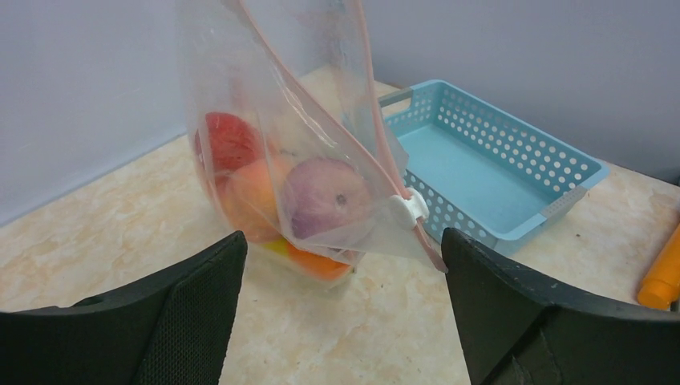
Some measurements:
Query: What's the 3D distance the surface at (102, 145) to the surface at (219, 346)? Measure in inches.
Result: 22.0 in
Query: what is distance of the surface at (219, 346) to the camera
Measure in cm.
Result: 11.4 cm
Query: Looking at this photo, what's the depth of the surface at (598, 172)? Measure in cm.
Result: 41.0 cm
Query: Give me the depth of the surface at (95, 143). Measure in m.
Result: 0.532 m
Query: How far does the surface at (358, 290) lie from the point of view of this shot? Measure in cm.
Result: 38.9 cm
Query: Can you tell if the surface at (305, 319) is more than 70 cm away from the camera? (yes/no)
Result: no
